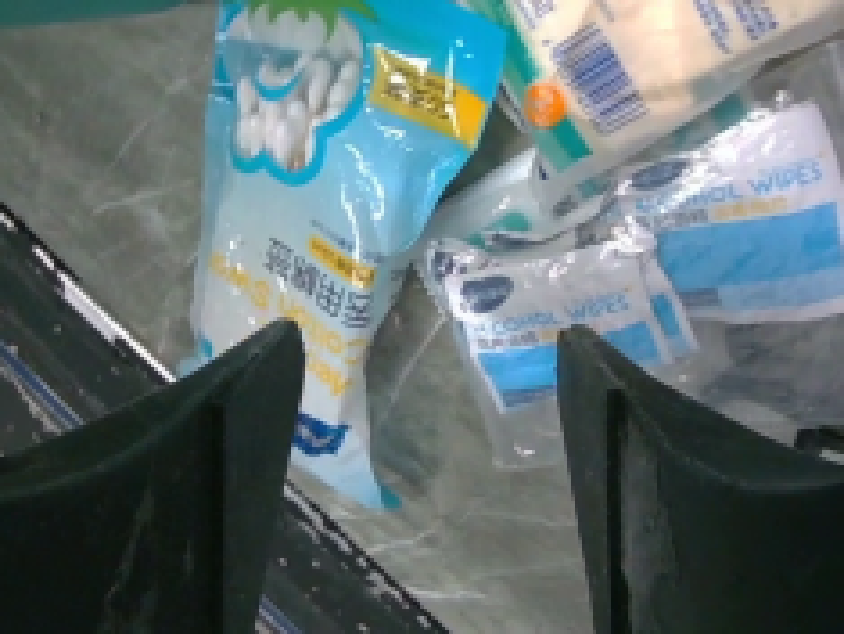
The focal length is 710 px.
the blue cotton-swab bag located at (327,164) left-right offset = 1.2 inches left
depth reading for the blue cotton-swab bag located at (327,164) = 7.2 inches
